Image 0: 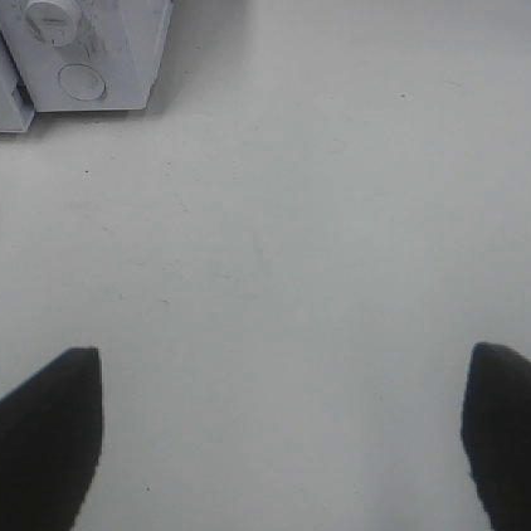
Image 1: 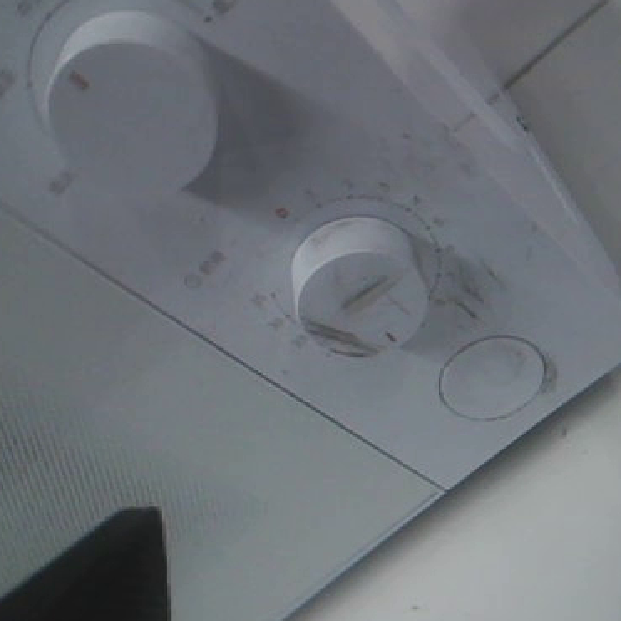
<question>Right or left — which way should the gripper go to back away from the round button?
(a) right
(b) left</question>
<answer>b</answer>
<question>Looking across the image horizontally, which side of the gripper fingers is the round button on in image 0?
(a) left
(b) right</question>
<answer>a</answer>
